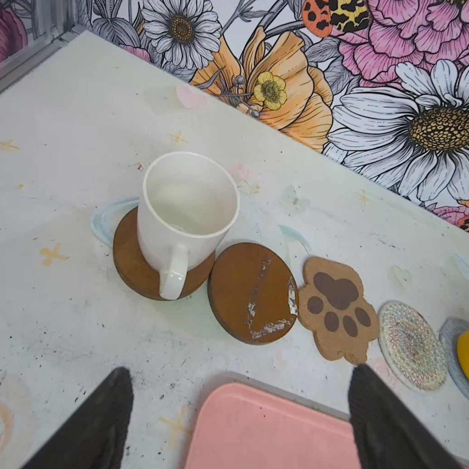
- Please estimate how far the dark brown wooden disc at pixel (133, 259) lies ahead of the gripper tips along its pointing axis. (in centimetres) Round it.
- Around 20 cm to go.
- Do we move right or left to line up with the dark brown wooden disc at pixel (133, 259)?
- Easy: left.
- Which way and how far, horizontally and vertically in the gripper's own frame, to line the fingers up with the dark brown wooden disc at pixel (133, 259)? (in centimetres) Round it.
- It's 11 cm left and 9 cm down.
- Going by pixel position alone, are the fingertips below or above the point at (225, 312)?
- In the image, the fingertips are below the point at (225, 312).
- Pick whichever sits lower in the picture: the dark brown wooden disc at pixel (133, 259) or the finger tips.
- The finger tips are lower in the picture.
